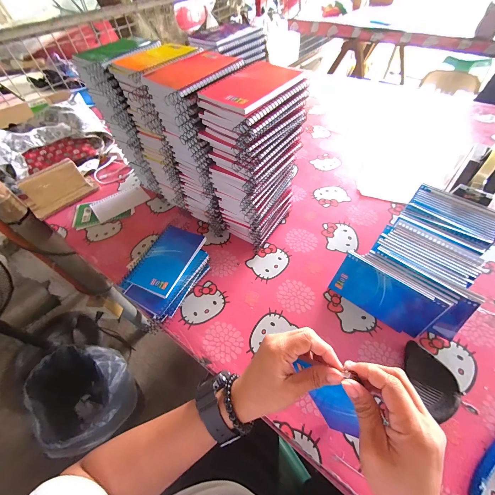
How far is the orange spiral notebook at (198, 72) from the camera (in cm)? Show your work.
Opposite edges: (151, 94), (241, 58)
Real size ~ 14.3 cm
Size in pixels = sqrt((241 - 151)**2 + (94 - 58)**2) = 97 px
Focal length ~ 230 px
Depth = focal length * real size / size in pixels = 230 * 14.3 / 97 = 33.9 cm
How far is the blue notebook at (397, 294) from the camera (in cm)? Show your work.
Opposite edges: (337, 270), (432, 323)
Real size ~ 17.9 cm
Size in pixels = sqrt((432 - 337)**2 + (323 - 270)**2) = 109 px
Depth = focal length * real size / size in pixels = 230 * 17.9 / 109 = 37.8 cm
